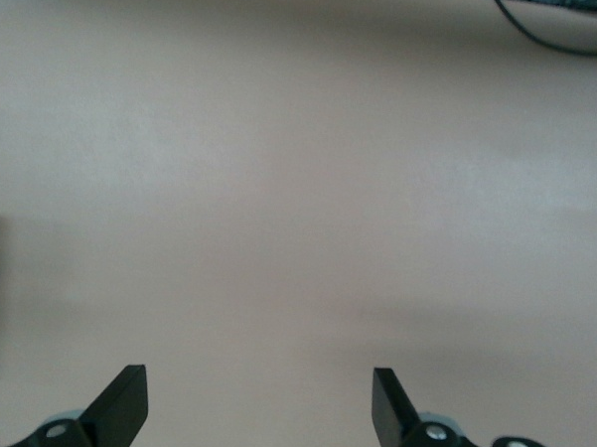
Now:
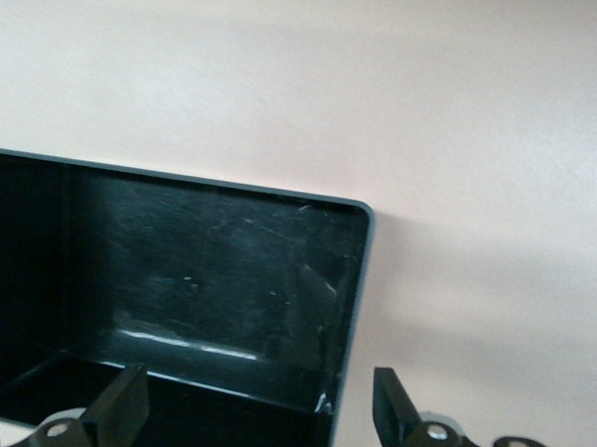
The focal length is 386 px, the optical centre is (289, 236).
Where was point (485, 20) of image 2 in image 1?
[401, 88]
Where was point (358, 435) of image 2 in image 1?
[353, 352]
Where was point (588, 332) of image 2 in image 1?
[479, 261]
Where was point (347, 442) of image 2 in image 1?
[347, 358]
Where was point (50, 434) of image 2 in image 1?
on the gripper
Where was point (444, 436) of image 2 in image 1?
on the gripper
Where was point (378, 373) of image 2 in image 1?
on the gripper
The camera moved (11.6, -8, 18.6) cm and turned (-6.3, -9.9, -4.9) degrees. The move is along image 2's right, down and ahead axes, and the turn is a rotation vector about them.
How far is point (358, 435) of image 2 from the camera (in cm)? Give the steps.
Match in image 1: (353, 352)
Lens distortion: small
With the camera's turn undone = (353, 352) rotated by (6.3, 9.9, 4.9) degrees = (413, 319)
Parallax in y = 319 - 435 = -116 px
Pixels from centre = 319 - 236 = 83 px
Depth = (focal length * move down - pixels from centre * move ahead) / parallax = (386 * (-8) - 83 * 18.6) / (-116) = (-3088 - 1543.8) / (-116) = -4631.8 / (-116) = 39.9 cm
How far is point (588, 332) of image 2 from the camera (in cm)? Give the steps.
Match in image 1: (479, 261)
Lens distortion: small
With the camera's turn undone = (479, 261) rotated by (6.3, 9.9, 4.9) degrees = (568, 240)
Parallax in y = 240 - 332 = -92 px
Pixels from centre = 240 - 236 = 4 px
Depth = (focal length * move down - pixels from centre * move ahead) / parallax = (386 * (-8) - 4 * 18.6) / (-92) = (-3088 - 74.4) / (-92) = -3162.4 / (-92) = 34.4 cm
